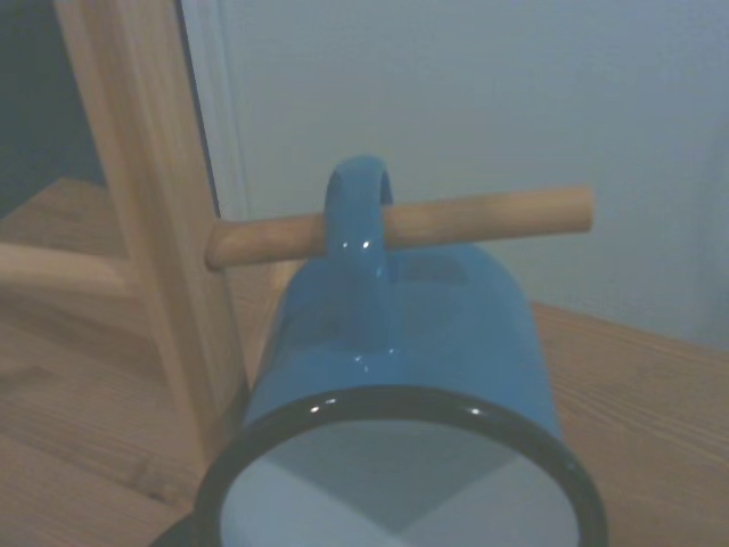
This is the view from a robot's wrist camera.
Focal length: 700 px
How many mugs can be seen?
There is one mug.
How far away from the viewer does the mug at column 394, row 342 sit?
Somewhere near 139 mm.
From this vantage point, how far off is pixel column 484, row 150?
It's roughly 750 mm from the lens.
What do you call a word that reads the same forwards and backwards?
A palindrome
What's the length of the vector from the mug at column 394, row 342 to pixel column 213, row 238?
Roughly 44 mm.
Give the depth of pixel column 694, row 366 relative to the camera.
Pixel column 694, row 366 sits about 428 mm away.
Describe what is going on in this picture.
A blue mug with a dark rim hangs by its handle from a wooden peg on an upright wooden stand. The stand is on a wooden surface, with a pale wall behind it.
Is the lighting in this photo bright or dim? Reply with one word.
Dim
